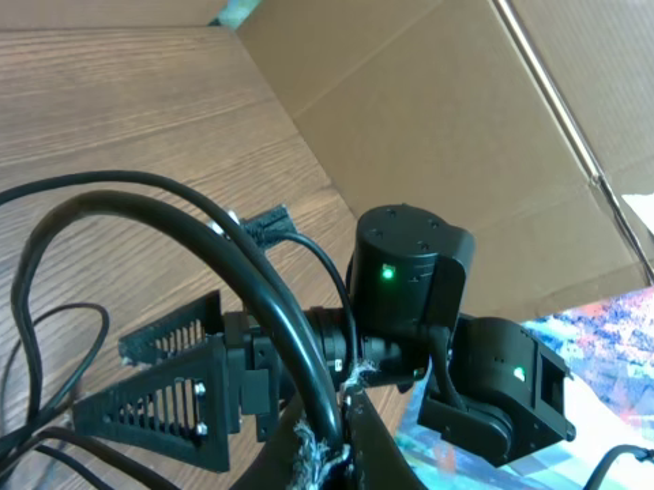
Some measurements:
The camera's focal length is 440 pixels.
sensor-to-pixel 318,189 distance (millimetres)	903
nearest to cam (pixel 628,101|pixel 623,276)	pixel 628,101
deeper object, pixel 67,105 vs pixel 525,94	pixel 525,94
distance pixel 67,105 to pixel 628,101 (millimetres)	804
pixel 124,263 z distance from camera (millimetres)	540
pixel 235,428 camera depth (millimetres)	227
